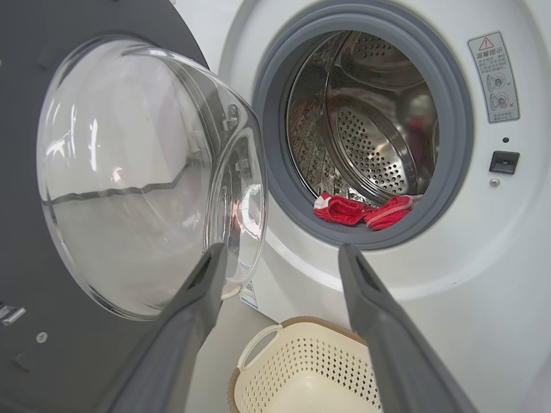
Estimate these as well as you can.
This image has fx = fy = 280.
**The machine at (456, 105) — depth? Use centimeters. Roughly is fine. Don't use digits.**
twenty-eight centimetres

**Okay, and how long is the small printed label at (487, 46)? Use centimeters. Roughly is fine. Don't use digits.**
eight centimetres

